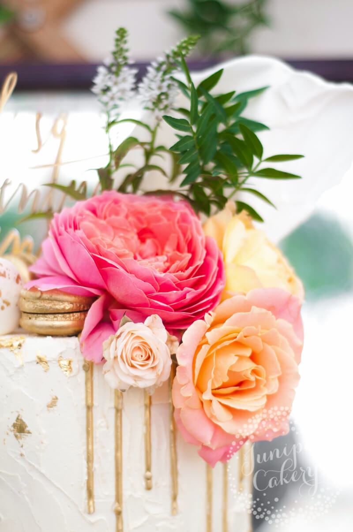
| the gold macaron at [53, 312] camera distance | 400mm |
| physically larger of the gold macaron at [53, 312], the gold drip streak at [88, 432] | The gold drip streak |
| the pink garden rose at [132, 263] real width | 108mm |
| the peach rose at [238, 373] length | 103mm |
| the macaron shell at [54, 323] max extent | 38mm |
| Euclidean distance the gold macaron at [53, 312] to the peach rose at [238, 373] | 115mm |
